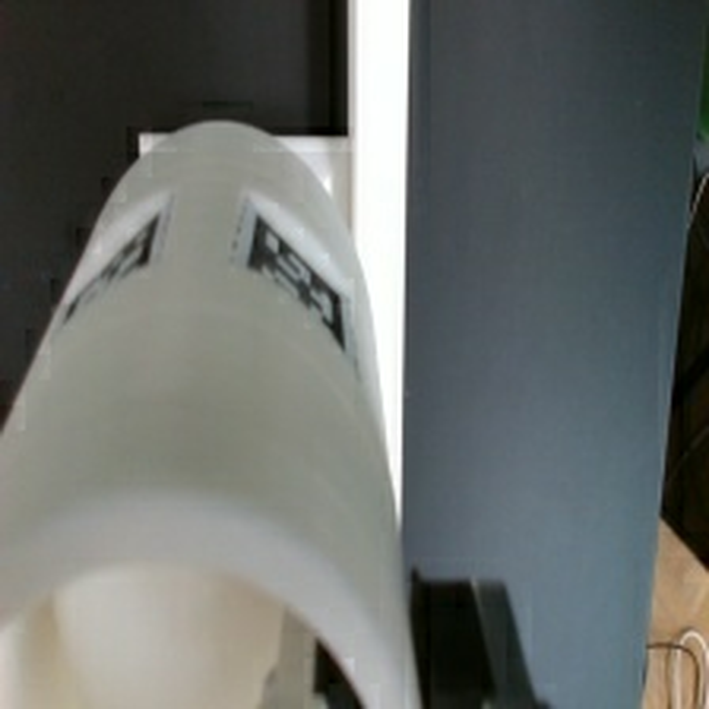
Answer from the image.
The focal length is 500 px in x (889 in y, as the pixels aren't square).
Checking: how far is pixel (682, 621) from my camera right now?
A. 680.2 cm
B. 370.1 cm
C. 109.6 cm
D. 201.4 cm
C. 109.6 cm
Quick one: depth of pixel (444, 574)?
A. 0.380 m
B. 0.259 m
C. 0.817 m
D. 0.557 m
B. 0.259 m
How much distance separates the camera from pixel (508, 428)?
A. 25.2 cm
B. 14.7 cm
A. 25.2 cm
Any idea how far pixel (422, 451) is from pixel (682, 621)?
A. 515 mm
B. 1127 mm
B. 1127 mm
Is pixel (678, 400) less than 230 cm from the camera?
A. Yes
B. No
A. Yes
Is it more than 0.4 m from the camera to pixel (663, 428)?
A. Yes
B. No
B. No
